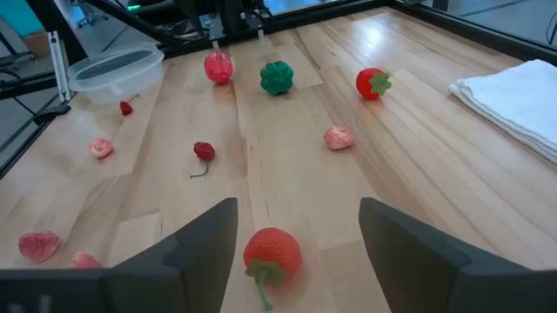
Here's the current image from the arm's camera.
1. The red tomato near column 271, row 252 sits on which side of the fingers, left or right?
The answer is left.
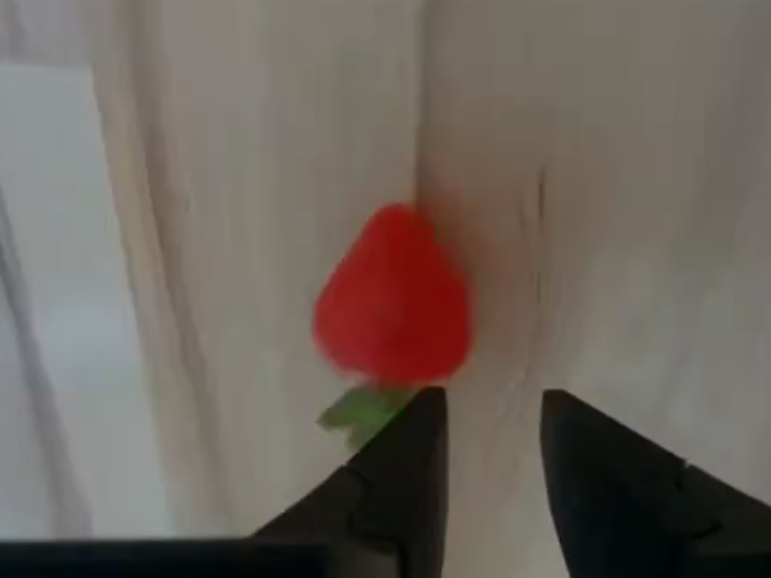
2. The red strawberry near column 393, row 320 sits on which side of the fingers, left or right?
The answer is left.
